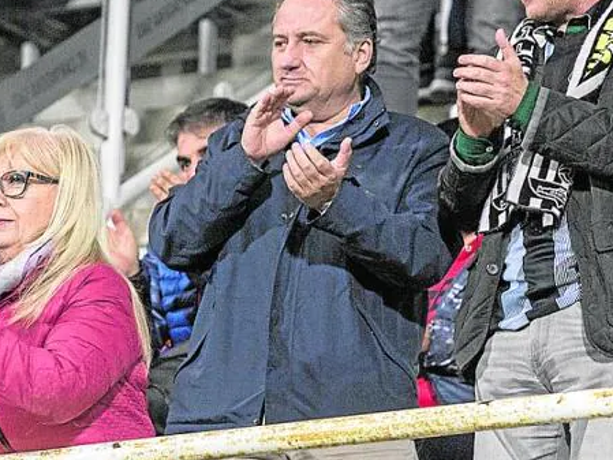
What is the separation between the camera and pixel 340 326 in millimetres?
10965

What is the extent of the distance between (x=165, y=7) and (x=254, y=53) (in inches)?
16.5

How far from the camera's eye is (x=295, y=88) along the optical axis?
11.2 metres

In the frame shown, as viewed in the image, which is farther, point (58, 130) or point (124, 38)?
point (124, 38)

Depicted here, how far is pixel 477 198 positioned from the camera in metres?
11.1

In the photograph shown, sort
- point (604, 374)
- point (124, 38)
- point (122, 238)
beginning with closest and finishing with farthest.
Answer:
point (604, 374) → point (122, 238) → point (124, 38)

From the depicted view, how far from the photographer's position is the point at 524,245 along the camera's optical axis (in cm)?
1113

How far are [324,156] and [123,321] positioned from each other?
21.9 inches

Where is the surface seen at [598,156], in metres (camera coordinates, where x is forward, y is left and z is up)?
(10.65, -0.61, 0.15)

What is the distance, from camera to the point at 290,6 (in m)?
11.4

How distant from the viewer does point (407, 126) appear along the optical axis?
37.6 feet

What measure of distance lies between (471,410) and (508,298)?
2.22 meters

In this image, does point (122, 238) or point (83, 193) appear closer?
point (83, 193)

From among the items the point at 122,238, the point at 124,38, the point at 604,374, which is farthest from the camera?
the point at 124,38

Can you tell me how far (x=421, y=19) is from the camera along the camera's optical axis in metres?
15.4

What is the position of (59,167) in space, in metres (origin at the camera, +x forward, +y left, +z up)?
(11.26, 0.55, 0.14)

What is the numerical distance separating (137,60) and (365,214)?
5.31 metres

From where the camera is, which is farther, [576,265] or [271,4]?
[271,4]

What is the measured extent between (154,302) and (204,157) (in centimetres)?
196

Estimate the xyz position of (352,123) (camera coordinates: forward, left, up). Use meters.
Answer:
(11.29, -0.10, 0.24)

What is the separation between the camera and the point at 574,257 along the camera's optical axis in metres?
11.0

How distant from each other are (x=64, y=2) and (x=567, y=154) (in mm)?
5610

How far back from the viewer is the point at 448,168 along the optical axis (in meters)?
11.0
